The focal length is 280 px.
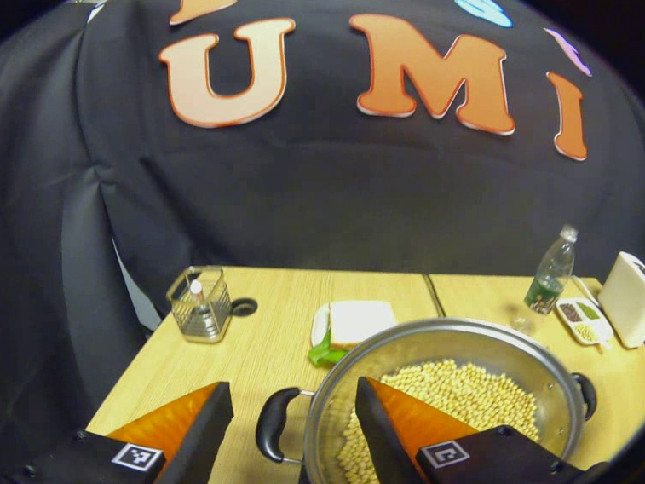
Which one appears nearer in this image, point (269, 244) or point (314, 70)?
point (314, 70)

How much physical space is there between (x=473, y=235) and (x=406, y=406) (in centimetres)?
63.3

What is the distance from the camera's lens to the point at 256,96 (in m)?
0.491

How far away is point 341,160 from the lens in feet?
1.895

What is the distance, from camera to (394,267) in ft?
2.279

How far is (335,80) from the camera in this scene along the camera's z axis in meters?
0.462

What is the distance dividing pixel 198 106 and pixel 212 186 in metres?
0.225

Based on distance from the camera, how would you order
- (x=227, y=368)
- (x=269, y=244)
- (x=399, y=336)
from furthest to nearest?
(x=269, y=244) → (x=227, y=368) → (x=399, y=336)

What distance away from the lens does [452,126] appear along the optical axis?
48.7cm

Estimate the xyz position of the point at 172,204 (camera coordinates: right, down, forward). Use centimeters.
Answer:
(-38.2, -12.2, 62.4)

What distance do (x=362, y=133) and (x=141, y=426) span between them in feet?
1.990

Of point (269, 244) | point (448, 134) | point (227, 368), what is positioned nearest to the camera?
point (227, 368)

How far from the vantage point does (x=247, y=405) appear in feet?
1.013

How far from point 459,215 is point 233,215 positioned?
1.794 ft

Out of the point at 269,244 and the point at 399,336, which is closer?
the point at 399,336

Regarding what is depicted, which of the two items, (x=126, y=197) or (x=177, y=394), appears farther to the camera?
(x=126, y=197)

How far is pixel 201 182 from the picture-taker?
591 millimetres

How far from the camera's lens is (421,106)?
47.4 centimetres

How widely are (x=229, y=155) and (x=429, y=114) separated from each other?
448mm

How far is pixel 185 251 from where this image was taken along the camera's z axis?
2.203 ft

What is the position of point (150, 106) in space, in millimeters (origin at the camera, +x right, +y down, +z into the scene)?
(-393, -395, 487)

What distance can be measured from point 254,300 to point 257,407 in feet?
0.904

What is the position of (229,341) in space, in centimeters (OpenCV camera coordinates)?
(-16.4, 20.1, 43.6)
